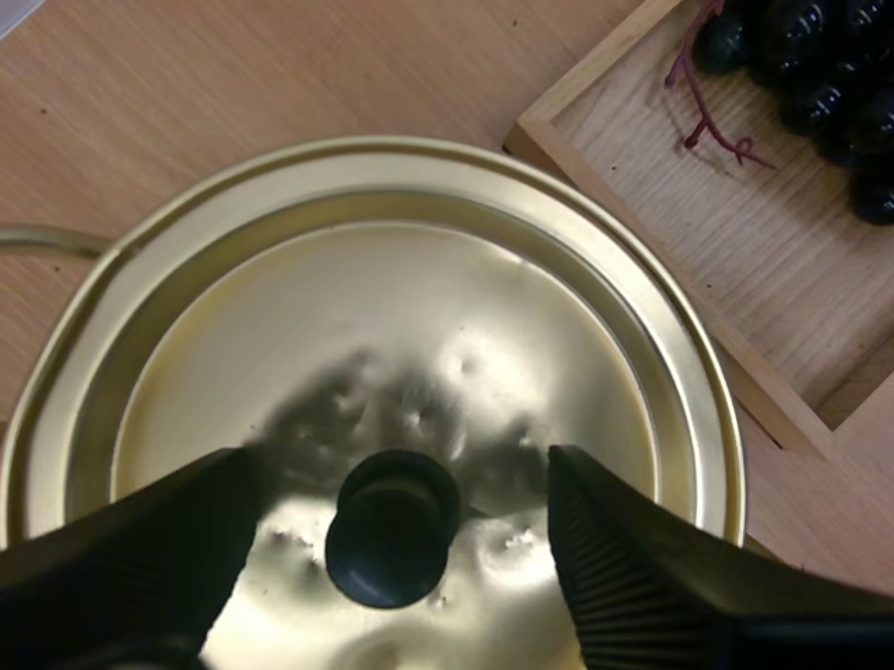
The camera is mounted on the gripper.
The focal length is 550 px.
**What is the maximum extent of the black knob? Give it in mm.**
Roughly 33 mm

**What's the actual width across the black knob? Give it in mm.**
Roughly 22 mm

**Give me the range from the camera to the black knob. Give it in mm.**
Roughly 100 mm

